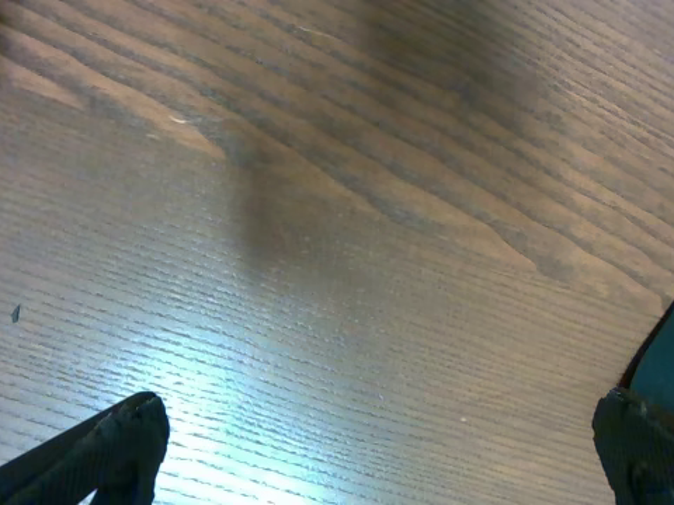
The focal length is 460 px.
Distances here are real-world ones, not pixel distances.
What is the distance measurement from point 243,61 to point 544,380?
0.215 m

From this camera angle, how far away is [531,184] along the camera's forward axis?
22.4cm

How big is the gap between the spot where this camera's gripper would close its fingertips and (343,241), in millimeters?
126

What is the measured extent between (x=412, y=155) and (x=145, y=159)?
11.9cm

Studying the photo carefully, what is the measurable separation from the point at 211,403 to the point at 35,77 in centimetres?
15.5

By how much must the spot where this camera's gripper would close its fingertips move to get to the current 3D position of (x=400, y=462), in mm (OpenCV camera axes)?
(23, 69, 127)

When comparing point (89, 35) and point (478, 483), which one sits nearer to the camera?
point (89, 35)

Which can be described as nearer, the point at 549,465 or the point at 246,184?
the point at 246,184

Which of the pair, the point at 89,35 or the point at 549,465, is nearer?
the point at 89,35

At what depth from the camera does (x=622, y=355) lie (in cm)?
23.4

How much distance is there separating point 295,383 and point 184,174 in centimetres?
10.6

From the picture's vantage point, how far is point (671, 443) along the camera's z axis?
6.7 cm

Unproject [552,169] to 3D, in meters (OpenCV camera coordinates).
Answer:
(0.111, -0.043, 0.225)

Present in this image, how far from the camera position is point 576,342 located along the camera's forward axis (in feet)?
0.755

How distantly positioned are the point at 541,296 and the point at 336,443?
12.6 cm

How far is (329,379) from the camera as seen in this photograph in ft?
0.709

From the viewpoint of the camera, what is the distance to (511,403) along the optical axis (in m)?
0.227

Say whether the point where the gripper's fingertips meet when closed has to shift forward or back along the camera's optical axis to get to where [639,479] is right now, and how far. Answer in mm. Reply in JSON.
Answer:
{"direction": "back", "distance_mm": 19}

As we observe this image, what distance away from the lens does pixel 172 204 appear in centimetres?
20.5

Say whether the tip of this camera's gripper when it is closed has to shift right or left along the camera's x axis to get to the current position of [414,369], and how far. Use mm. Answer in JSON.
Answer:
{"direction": "right", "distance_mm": 30}

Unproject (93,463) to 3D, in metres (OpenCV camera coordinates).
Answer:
(-0.038, 0.033, 0.076)

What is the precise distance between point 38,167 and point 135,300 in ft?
0.219

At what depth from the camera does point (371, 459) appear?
0.721 feet

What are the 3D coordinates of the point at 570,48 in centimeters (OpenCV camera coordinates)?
(12.1, -10.6, 22.4)

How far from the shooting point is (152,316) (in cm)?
20.6
